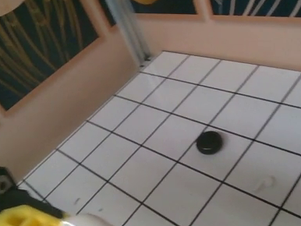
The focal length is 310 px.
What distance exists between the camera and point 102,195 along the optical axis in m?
0.564

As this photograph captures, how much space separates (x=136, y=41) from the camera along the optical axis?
2.999 feet

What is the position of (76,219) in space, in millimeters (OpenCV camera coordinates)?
(-36, 51, 146)

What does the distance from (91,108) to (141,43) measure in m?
0.247

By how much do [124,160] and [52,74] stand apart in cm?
31.1

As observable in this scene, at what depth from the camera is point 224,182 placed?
48.8 centimetres

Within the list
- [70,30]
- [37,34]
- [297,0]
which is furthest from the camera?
[70,30]

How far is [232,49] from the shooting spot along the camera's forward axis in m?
0.712

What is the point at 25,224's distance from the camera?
6.59 inches

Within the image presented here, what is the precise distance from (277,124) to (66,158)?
0.445 meters

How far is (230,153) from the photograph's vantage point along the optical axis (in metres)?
0.526

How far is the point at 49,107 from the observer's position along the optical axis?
2.565 ft

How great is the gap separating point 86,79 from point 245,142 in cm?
47.8

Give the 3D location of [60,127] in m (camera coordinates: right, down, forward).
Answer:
(-0.233, 0.039, 0.808)

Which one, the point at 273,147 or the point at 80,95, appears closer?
the point at 273,147

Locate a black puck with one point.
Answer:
(208,142)

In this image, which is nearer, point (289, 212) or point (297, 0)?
point (289, 212)

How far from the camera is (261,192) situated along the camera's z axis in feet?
1.475
